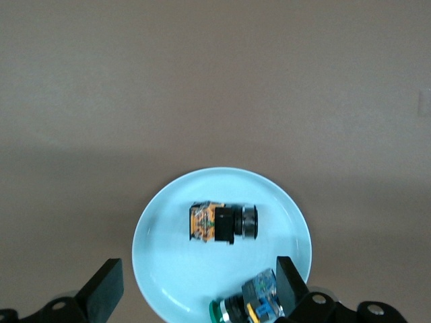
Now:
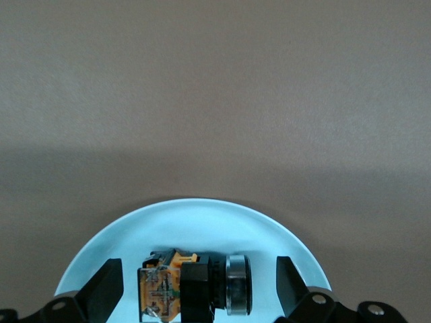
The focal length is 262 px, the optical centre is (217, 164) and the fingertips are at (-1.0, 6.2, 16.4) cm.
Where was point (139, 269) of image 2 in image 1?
[190, 208]
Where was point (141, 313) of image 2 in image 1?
[190, 235]
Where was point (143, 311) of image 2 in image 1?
[191, 234]
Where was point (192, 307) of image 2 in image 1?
[221, 232]
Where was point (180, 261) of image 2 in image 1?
[214, 205]
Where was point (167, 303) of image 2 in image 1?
[206, 229]
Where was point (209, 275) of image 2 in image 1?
[232, 214]
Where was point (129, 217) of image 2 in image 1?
[182, 178]
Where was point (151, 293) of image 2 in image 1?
[197, 223]
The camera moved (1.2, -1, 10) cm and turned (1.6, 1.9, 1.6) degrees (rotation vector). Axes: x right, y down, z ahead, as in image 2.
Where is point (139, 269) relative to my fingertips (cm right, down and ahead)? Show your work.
Same point in image 1: (190, 208)
Lens distortion: small
With the camera's turn undone = (190, 208) rotated by (-1.6, -1.9, -1.6) degrees = (182, 217)
Disparity in y = 217 − 269 = -52 px
Pixels from centre = 217 − 164 = 53 px
Depth = (focal length × move down − pixels from centre × move ahead) / disparity = (262 × (-1) − 53 × 10) / (-52) = (-262 − 530) / (-52) = -792 / (-52) = 15.2 cm
Right of the camera = (x − centre x) × depth / focal length = (139 − 217) × 15.2 / 262 = -4.5 cm
Down from the camera = (y − centre y) × depth / focal length = (269 − 164) × 15.2 / 262 = 6.1 cm
Offset = (right, down, depth) − fingertips = (-4.5, 6.1, 15.2) − (-1.0, 6.2, 16.4) = (-3.5, -0.1, -1.2) cm
Between the fingers? maybe
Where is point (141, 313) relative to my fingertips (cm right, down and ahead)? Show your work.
Same point in image 1: (190, 235)
Lens distortion: small
With the camera's turn undone = (190, 235) rotated by (-1.6, -1.9, -1.6) degrees = (183, 244)
Disparity in y = 244 − 313 = -69 px
Pixels from centre = 244 − 164 = 80 px
Depth = (focal length × move down − pixels from centre × move ahead) / disparity = (262 × (-1) − 80 × 10) / (-69) = (-262 − 800) / (-69) = -1062 / (-69) = 15.4 cm
Right of the camera = (x − centre x) × depth / focal length = (141 − 217) × 15.4 / 262 = -4.5 cm
Down from the camera = (y − centre y) × depth / focal length = (313 − 164) × 15.4 / 262 = 8.8 cm
Offset = (right, down, depth) − fingertips = (-4.5, 8.8, 15.4) − (-1.0, 6.2, 16.4) = (-3.5, 2.6, -1.0) cm
Between the fingers? no
